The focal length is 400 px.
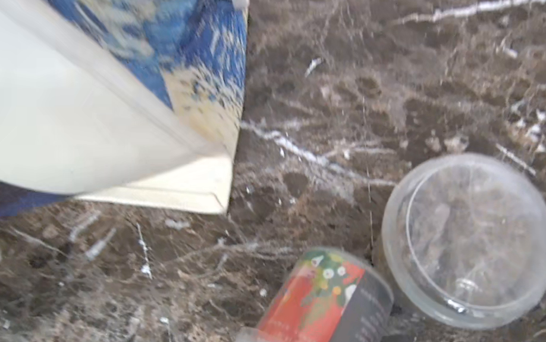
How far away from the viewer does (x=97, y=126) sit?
14.8 centimetres

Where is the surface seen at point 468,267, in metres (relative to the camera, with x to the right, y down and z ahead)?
(0.090, 0.042, 0.183)

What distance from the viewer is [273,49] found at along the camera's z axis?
11.94 inches

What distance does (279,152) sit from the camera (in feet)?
0.894

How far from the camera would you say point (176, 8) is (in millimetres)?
229

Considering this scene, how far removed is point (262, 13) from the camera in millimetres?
316

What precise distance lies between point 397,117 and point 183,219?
158 millimetres

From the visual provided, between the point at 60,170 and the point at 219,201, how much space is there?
10.8 centimetres

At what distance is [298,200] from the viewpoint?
0.260 m

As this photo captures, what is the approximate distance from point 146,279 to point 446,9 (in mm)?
280

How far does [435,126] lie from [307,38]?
0.108 m

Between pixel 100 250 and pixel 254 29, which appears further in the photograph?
pixel 254 29

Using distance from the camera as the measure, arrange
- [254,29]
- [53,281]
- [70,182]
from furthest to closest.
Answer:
[254,29]
[53,281]
[70,182]

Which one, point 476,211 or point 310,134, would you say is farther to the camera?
point 310,134

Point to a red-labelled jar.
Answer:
(314, 339)

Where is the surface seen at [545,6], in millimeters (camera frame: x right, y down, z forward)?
(201, -110, 323)

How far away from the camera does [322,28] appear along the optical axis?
312mm

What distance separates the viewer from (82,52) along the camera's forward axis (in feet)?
0.383
